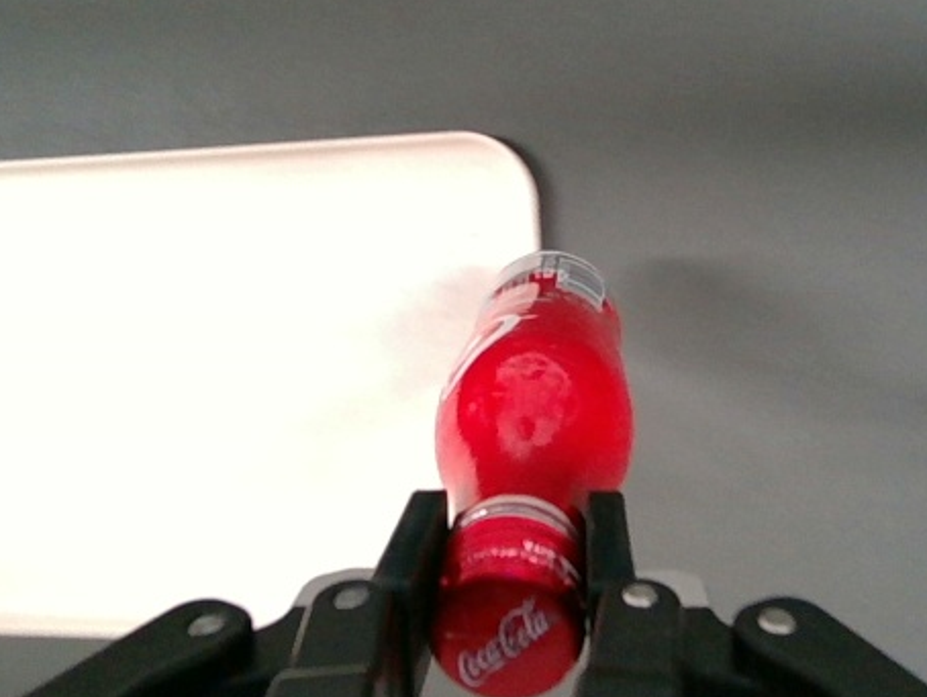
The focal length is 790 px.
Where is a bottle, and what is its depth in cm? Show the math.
Position in the image: (533, 413)
Opposite edges: (442, 472), (624, 477)
Size in pixels = √((624 − 442)² + (477 − 472)²) = 182 px
True size ≈ 4.0 cm
Distance from the camera = focal length × true size / size in pixels = 790 × 4.0 / 182 = 17.4 cm
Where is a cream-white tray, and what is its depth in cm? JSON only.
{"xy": [170, 362], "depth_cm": 41.7}
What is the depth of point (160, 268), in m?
0.41
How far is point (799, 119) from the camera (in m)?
0.36
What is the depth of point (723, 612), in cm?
39.9
